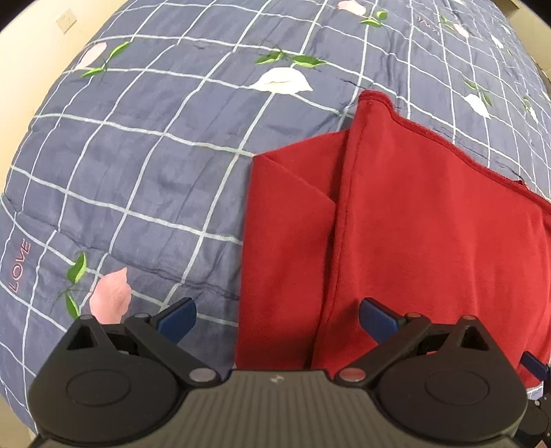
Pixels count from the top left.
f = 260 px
depth reading for the point at column 351, row 282:
15.7 cm
viewer distance to the point at column 116, row 186:
17.2 cm
the point at column 386, row 318-the point at column 339, row 194 closer to camera:
the point at column 386, row 318
lens-to-point at column 432, row 282 distance:
17.2 cm
the point at column 332, row 363 distance to camera:
14.9 cm
Euclidean distance the point at column 432, row 282 to the point at column 332, row 363:
10.0 cm
the point at column 116, row 186 → the point at column 339, row 194 length:
17.1 cm
